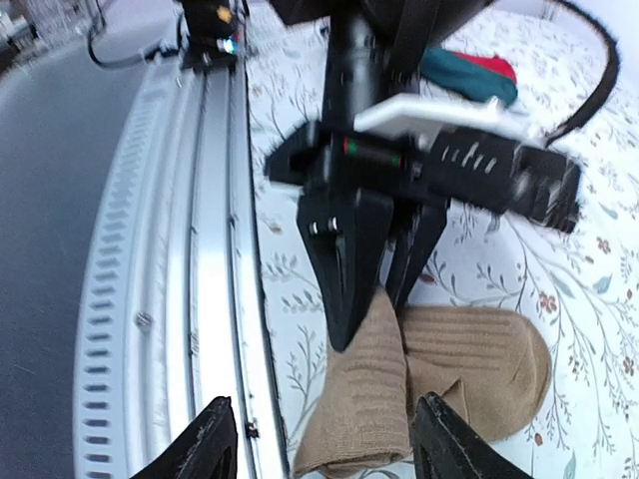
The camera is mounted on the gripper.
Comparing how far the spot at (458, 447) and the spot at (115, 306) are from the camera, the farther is the spot at (115, 306).
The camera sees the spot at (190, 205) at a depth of 0.241 m.
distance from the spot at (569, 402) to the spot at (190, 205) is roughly 0.295 m
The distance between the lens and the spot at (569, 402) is 0.156 m.
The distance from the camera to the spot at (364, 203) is 0.139 m.
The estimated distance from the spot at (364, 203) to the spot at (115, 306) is 0.172 m.
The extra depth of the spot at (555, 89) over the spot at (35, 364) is 0.198 m.
